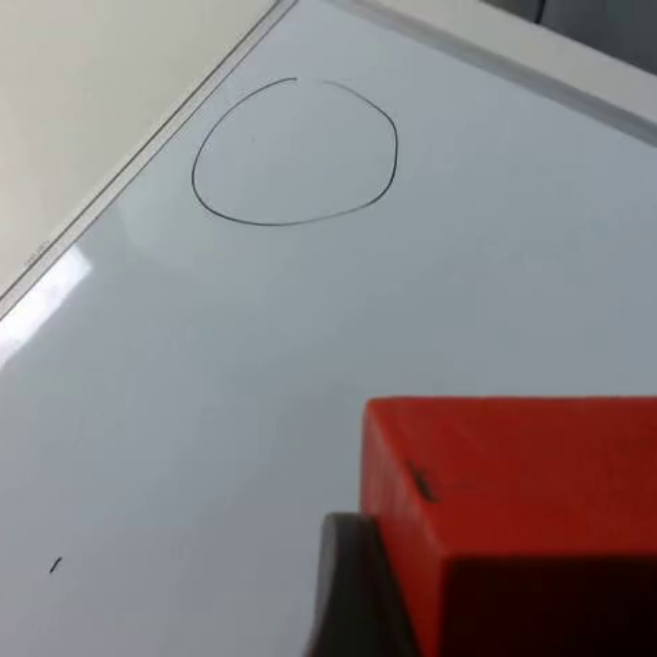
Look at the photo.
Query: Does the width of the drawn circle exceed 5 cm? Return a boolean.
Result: True
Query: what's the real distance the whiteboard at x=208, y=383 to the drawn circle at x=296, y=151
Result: Around 17.3 cm, point to point.
